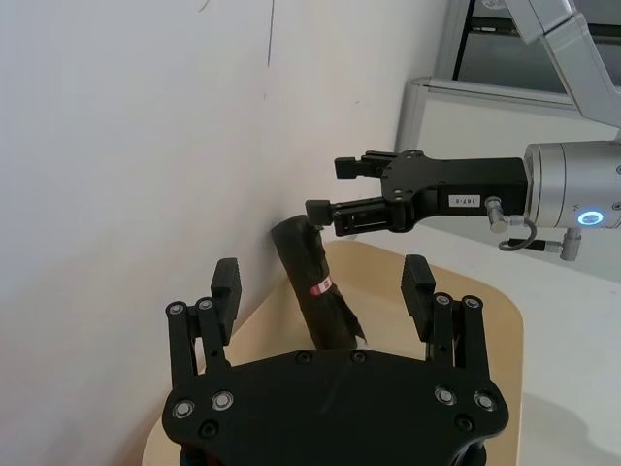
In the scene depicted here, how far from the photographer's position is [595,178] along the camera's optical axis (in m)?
0.22

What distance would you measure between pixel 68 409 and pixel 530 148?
1.108ft

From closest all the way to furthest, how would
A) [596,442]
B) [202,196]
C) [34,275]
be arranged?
[34,275]
[202,196]
[596,442]

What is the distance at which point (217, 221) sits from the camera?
1.031ft

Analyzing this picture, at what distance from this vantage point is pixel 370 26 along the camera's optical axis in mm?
460

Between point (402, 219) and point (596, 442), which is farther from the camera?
point (596, 442)

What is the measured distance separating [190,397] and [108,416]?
20.5 centimetres

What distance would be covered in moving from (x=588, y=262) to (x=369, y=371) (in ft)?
2.55

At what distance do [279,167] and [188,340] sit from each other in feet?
0.83

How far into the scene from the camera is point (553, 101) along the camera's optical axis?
1.976ft

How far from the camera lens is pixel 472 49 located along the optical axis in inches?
31.18

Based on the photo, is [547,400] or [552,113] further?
[552,113]

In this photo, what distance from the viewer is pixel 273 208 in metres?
0.39

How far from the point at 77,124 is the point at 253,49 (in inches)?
5.79

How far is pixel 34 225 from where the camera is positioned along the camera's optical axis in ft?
0.60

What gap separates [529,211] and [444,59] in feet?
2.31

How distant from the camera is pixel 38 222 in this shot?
0.599 feet

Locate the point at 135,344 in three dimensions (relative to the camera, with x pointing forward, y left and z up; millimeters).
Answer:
(273, 125, -79)

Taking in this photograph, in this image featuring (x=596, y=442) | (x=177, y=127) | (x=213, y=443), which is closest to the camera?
(x=213, y=443)

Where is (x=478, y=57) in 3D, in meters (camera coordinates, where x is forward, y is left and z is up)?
(0.796, -0.356, 0.371)

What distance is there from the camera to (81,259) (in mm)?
210

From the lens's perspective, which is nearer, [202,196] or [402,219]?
[402,219]

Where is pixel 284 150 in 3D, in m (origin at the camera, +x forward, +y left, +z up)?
(0.372, 0.024, 0.081)
